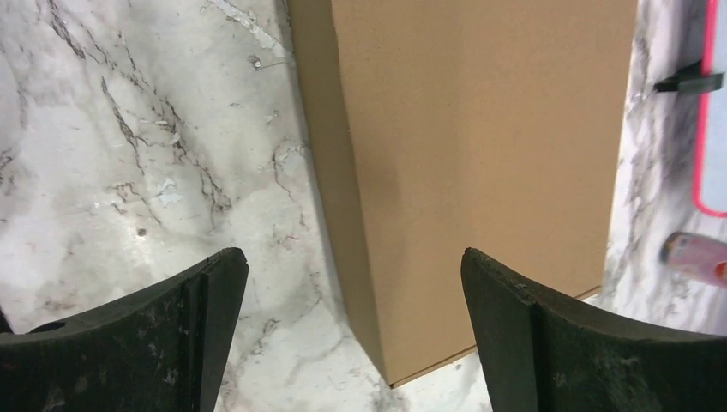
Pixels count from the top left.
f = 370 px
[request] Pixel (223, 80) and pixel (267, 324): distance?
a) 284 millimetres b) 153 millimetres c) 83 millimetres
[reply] b) 153 millimetres
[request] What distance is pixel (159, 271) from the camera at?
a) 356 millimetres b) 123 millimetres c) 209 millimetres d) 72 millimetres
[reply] c) 209 millimetres
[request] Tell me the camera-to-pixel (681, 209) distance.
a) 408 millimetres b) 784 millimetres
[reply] a) 408 millimetres
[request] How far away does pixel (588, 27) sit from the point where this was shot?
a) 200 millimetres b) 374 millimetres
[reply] a) 200 millimetres
